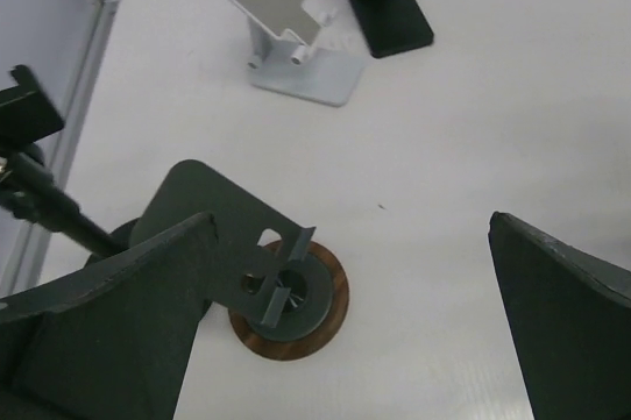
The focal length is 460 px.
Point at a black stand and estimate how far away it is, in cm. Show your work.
Pixel: (390, 16)
Edge pixels: (359, 27), (417, 3)
Apparent size = sqrt((417 - 359)**2 + (27 - 3)**2) = 63 px
Real size ~ 7.2 cm
Distance = focal length * real size / apparent size = 460 * 7.2 / 63 = 52.6 cm
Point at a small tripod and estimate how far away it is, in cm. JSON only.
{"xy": [18, 115], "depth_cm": 24.3}
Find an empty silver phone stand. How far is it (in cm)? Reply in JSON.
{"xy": [288, 28], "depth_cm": 40.8}
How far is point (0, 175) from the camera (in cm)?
22.7
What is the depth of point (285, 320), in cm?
33.2
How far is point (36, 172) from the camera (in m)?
0.245
